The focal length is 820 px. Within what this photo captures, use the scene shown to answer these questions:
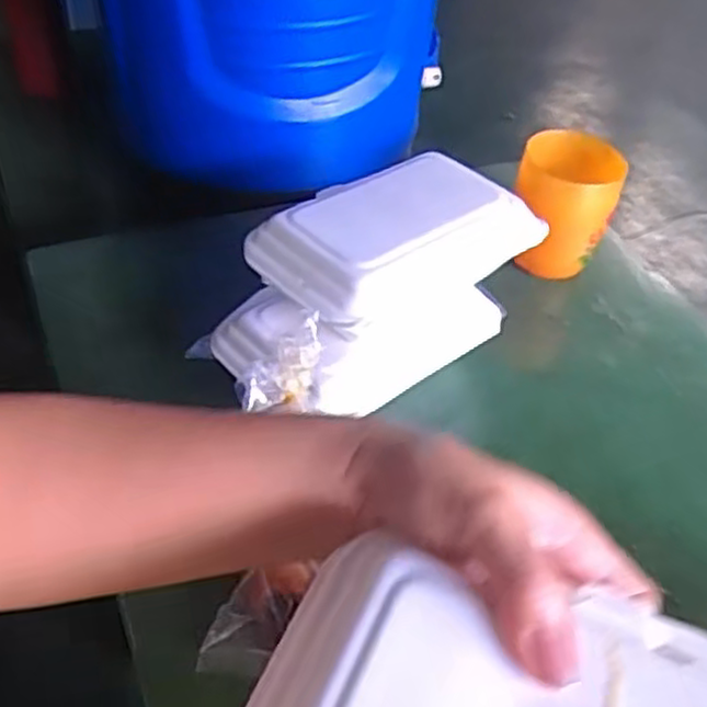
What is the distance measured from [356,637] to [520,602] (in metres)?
0.050

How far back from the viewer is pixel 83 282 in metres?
0.701

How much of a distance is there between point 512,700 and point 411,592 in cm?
4.2

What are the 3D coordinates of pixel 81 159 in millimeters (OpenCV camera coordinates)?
(-349, -249, 1052)

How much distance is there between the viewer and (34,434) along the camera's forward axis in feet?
1.058

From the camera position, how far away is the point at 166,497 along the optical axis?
1.026 feet

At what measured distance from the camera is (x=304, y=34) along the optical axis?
65.2 centimetres

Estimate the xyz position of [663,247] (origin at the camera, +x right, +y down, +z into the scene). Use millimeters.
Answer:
(689, -236, 1797)

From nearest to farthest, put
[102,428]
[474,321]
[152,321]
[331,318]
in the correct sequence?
[102,428] → [331,318] → [474,321] → [152,321]

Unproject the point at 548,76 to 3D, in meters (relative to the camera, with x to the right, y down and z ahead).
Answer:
(0.620, -0.881, 2.564)

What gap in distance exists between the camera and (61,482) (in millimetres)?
314

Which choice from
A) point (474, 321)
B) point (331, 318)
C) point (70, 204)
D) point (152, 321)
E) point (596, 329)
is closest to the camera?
point (331, 318)

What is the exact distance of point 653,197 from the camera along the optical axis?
1873 mm

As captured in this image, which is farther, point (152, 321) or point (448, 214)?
point (152, 321)

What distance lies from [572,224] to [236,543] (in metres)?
0.430

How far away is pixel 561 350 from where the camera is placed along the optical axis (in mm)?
616

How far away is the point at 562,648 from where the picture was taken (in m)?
0.241

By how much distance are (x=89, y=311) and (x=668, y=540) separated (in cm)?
50.1

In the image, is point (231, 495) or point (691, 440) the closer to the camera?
point (231, 495)

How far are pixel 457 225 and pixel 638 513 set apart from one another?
22.0 cm

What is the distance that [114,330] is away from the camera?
735mm

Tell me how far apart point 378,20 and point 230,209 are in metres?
0.203
